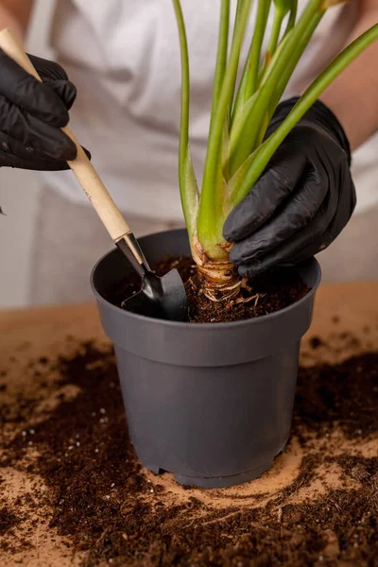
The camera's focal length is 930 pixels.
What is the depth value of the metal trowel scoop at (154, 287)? Approx. 22.6 in.
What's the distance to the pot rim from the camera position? Approx. 20.9 in.
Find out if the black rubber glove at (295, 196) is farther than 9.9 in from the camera Yes.
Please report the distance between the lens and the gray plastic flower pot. Approx. 21.7 in.
